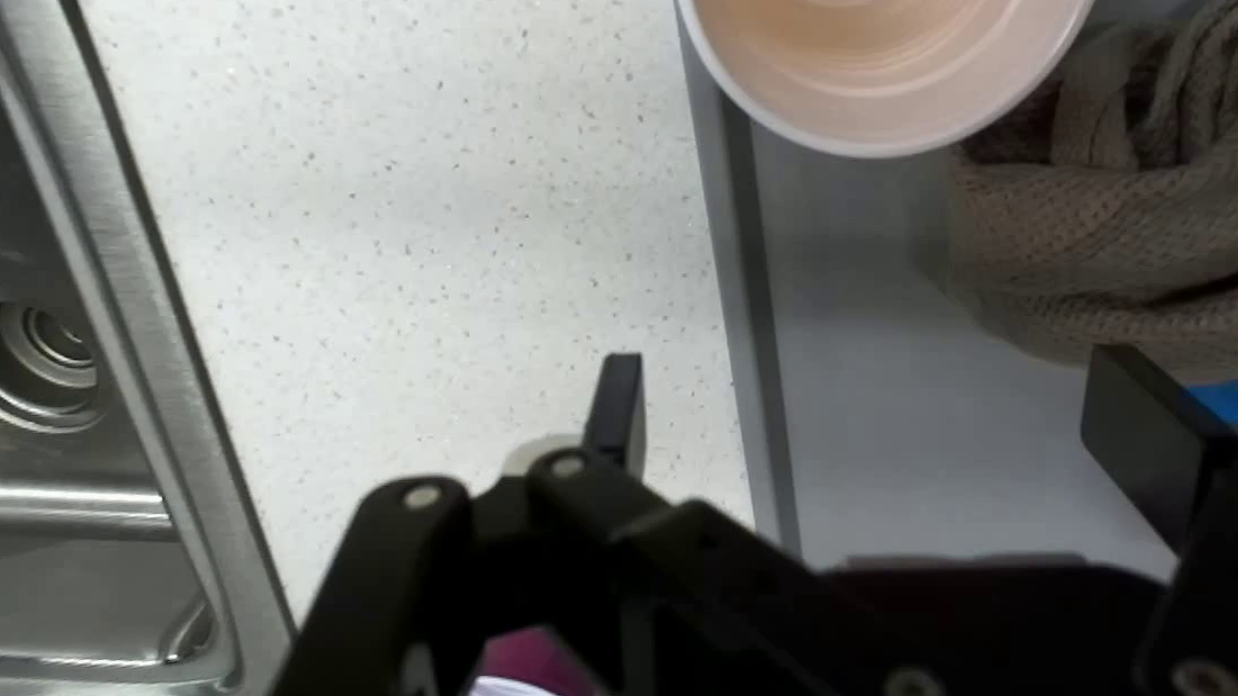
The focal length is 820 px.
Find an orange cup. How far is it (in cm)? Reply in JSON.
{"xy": [884, 41], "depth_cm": 25.5}
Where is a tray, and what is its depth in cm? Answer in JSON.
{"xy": [872, 433], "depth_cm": 38.9}
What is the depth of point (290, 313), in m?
0.372
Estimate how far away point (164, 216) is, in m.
0.351
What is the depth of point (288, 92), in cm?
32.2
